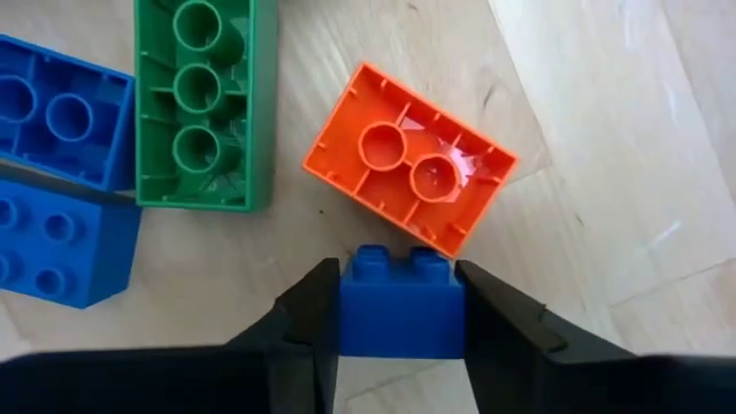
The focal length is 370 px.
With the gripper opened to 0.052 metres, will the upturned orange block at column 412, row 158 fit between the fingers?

Yes.

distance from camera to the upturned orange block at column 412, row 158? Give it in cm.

Around 9.6 centimetres.

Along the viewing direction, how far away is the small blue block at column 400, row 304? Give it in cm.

8.8 centimetres or so.

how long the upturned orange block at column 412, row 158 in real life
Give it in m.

It's 0.046 metres long.

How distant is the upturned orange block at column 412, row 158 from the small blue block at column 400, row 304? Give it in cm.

Roughly 3.7 centimetres in a straight line.

